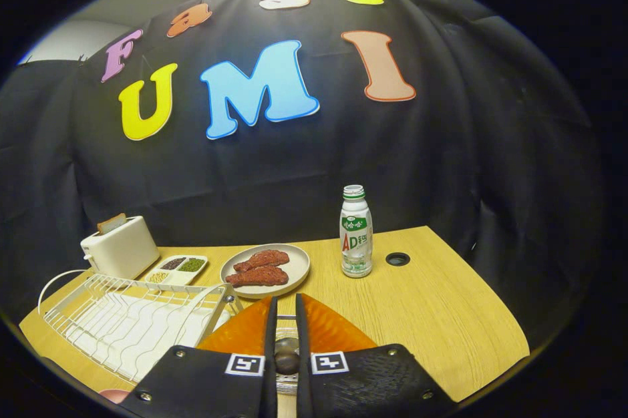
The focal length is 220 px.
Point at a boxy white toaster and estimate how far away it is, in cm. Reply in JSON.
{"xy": [121, 247], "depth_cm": 45.3}
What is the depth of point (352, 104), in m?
0.483
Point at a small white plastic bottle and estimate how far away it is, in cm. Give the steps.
Pixel: (355, 232)
Endpoints: (339, 231), (372, 231)
Apparent size = 372 - 339 = 33 px
Physical size ≈ 5.8 cm
Distance = focal length · physical size / apparent size = 220 · 5.8 / 33 = 38.7 cm
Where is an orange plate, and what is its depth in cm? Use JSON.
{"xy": [329, 330], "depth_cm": 9.2}
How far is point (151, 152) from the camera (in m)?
0.627
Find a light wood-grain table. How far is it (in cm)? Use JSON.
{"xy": [427, 315], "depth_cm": 24.8}
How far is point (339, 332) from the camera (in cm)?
9.0
